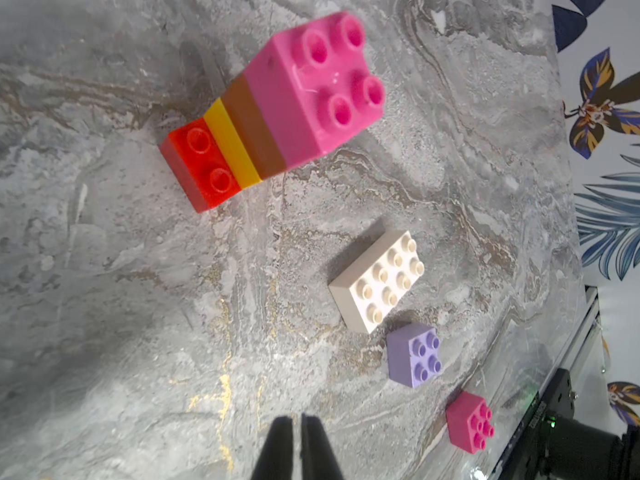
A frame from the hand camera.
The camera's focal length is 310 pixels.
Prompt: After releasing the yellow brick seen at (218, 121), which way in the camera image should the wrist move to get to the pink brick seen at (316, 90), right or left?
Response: Right

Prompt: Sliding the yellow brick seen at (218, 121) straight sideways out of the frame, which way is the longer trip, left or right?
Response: Right

